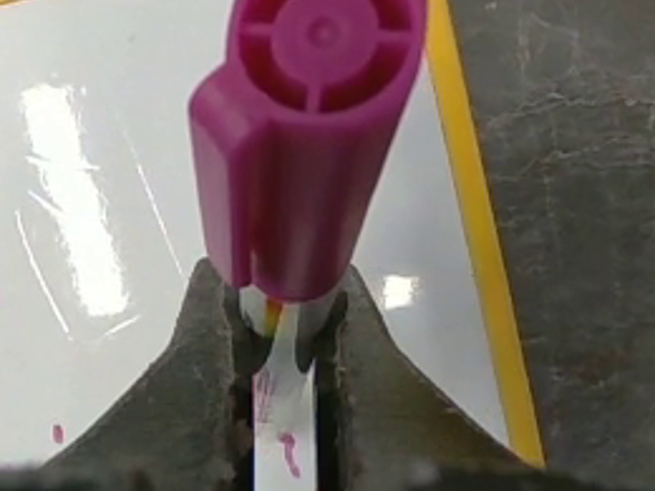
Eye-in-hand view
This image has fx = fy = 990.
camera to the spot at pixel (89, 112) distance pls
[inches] Approx. 7.7in.
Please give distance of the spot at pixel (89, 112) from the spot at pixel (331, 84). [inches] Approx. 5.7in.
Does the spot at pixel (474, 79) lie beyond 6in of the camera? Yes.
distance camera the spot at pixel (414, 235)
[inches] Approx. 7.6in.
